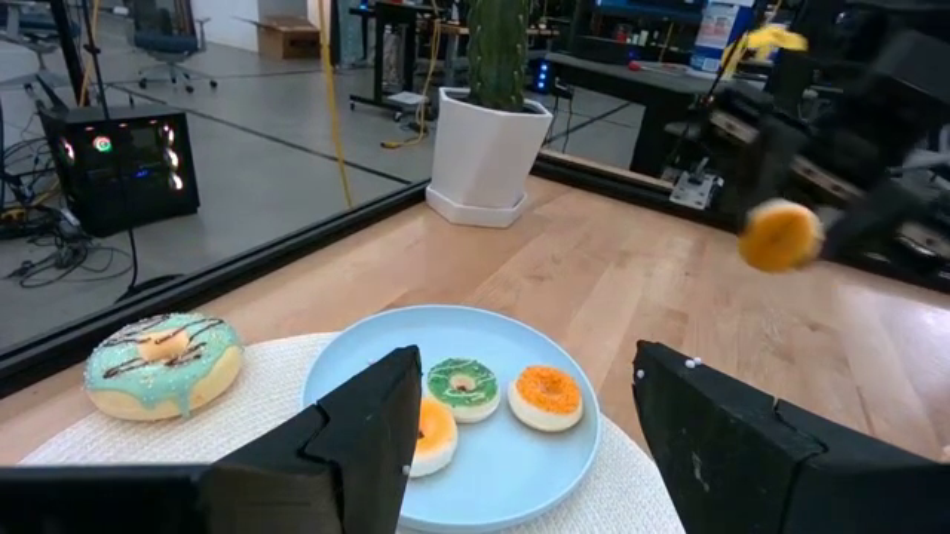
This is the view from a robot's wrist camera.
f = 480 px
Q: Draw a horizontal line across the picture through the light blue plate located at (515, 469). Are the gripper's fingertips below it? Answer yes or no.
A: no
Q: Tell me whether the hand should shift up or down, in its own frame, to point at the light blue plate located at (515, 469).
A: down
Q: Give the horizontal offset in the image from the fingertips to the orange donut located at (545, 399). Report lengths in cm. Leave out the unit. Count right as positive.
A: 3.2
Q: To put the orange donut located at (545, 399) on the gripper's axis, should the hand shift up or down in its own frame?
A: down
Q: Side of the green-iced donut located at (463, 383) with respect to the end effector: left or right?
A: left
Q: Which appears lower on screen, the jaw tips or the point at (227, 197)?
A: the jaw tips
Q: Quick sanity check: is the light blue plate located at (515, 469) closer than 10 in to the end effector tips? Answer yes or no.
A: yes
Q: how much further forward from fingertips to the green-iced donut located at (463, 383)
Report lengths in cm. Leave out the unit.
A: 17.8
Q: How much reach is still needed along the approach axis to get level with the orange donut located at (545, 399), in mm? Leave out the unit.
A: 166
